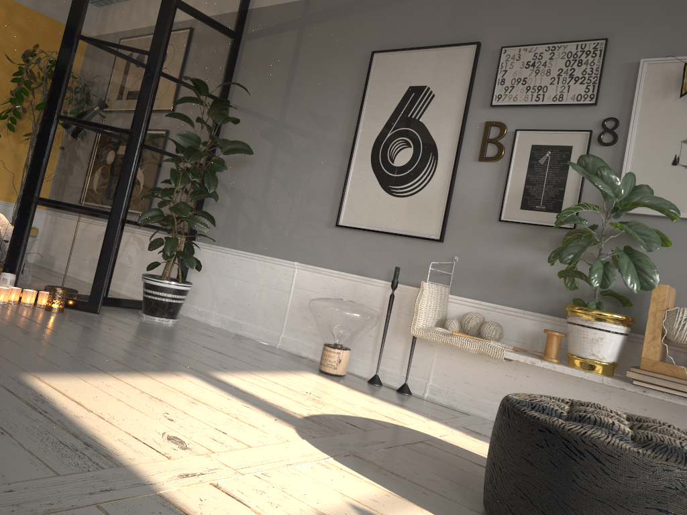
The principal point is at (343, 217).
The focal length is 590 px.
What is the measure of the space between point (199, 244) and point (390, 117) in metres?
1.95

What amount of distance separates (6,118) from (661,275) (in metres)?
5.75

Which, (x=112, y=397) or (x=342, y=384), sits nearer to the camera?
(x=112, y=397)

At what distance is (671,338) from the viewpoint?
2.48m

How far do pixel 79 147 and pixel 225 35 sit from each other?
5.42ft

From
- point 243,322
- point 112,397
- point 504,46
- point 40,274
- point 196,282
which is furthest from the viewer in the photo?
point 196,282

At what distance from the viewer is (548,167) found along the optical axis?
318cm

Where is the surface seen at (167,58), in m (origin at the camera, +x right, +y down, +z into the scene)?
(-1.35, -1.21, 4.53)

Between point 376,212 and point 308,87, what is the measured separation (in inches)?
48.5

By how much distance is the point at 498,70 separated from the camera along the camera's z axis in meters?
3.47

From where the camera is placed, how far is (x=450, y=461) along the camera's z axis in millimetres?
2200

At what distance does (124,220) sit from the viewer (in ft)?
14.4

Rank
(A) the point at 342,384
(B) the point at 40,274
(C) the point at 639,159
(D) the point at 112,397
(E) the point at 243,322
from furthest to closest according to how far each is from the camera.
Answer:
(E) the point at 243,322 > (B) the point at 40,274 > (A) the point at 342,384 > (C) the point at 639,159 > (D) the point at 112,397

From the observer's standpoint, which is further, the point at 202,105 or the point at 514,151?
the point at 202,105

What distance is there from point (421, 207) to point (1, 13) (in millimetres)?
5036

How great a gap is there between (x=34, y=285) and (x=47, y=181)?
679mm

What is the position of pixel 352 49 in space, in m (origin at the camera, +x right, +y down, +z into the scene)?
(0.06, -1.19, 4.24)

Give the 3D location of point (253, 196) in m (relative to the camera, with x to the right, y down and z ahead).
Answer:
(-0.70, -0.16, 4.58)

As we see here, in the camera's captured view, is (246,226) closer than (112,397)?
No

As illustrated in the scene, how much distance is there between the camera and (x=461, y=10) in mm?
3742

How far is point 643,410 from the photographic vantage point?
2.70 m

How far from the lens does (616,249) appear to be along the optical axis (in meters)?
2.80

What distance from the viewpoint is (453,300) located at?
336 centimetres
